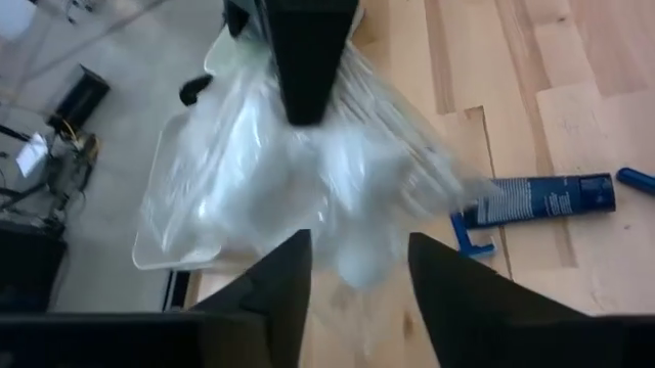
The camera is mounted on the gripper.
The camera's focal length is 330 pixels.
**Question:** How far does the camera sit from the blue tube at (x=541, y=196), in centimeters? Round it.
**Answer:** 24 centimeters

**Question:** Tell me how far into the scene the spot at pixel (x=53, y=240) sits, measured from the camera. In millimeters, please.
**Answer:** 2088 millimeters

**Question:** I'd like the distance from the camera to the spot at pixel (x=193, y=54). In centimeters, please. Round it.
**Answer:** 232 centimeters

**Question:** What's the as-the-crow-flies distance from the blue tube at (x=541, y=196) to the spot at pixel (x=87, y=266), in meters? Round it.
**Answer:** 2.47 meters

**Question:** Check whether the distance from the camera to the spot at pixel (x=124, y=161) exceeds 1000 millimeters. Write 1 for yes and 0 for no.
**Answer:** 1

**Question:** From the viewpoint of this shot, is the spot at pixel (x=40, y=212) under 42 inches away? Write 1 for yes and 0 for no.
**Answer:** 0

